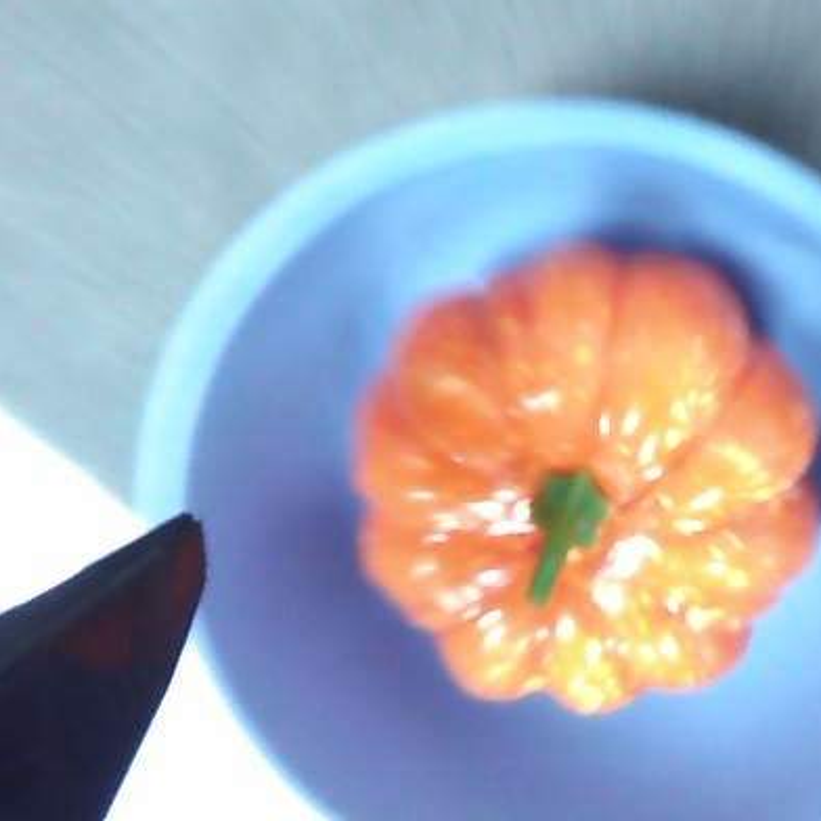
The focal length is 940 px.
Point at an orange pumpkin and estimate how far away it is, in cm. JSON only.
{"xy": [587, 445], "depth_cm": 14.9}
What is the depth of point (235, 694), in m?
0.164
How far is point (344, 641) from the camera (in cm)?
18.4
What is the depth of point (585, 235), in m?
0.169
